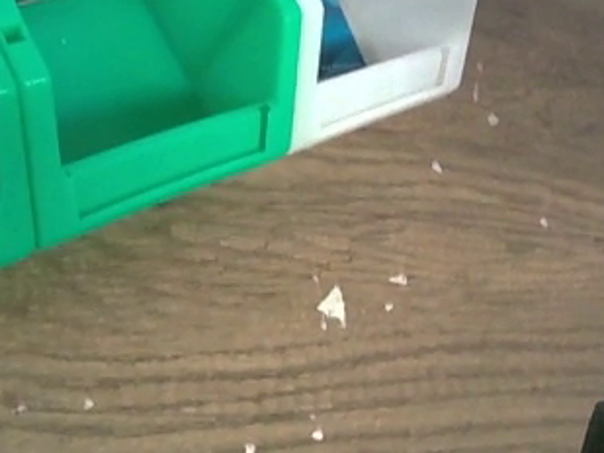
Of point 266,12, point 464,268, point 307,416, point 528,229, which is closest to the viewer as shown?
point 266,12

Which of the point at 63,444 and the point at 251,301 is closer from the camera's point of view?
the point at 63,444

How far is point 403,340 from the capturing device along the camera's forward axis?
0.371 m

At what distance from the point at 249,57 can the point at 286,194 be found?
7.4 cm

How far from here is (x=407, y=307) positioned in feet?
1.242

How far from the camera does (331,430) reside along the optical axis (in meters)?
0.334

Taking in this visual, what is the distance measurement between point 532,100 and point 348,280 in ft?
0.655

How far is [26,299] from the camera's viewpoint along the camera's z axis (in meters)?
0.286

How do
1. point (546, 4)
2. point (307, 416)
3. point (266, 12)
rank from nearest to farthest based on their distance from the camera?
point (266, 12) → point (307, 416) → point (546, 4)

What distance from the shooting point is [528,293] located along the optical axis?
42.4cm

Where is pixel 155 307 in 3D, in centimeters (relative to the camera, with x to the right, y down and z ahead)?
(-6.0, 3.3, 31.2)

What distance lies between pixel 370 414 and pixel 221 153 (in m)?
0.134

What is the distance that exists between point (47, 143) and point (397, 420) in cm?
20.1

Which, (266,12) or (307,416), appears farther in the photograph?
(307,416)

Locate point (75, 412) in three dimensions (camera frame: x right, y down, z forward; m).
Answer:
(-0.084, 0.069, 0.281)

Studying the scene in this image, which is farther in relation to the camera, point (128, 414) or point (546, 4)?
point (546, 4)

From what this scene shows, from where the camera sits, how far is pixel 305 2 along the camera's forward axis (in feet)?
0.991

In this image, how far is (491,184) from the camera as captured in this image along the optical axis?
44.0 centimetres

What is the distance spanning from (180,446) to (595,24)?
1.400ft

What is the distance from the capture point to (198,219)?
1.105 ft

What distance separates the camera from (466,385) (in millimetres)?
380

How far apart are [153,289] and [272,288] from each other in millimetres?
56

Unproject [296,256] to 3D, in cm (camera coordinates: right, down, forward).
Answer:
(-0.3, 1.4, 35.6)
